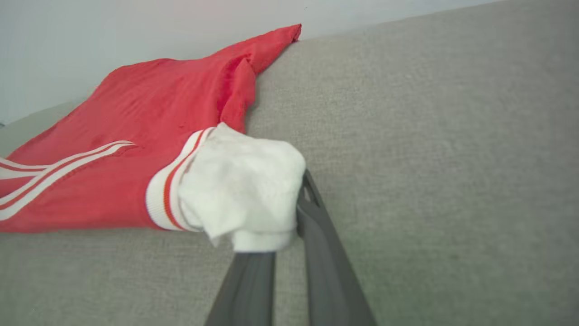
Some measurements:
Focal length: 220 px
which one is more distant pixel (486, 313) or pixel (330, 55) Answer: pixel (330, 55)
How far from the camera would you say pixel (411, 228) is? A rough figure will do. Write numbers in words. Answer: twelve centimetres
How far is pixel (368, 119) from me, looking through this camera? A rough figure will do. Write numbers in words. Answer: seventeen centimetres
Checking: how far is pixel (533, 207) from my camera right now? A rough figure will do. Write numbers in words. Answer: eleven centimetres
